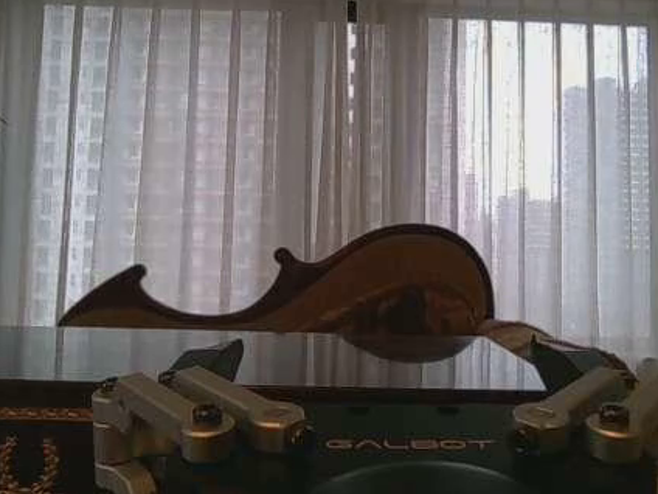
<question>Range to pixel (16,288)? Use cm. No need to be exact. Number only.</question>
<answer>292</answer>
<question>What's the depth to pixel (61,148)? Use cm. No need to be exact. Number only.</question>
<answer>293</answer>
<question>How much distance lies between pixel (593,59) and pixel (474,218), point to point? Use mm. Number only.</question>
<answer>1010</answer>
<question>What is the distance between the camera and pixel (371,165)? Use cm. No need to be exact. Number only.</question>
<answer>295</answer>
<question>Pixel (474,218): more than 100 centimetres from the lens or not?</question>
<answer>yep</answer>
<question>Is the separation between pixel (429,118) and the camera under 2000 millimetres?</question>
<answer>nope</answer>
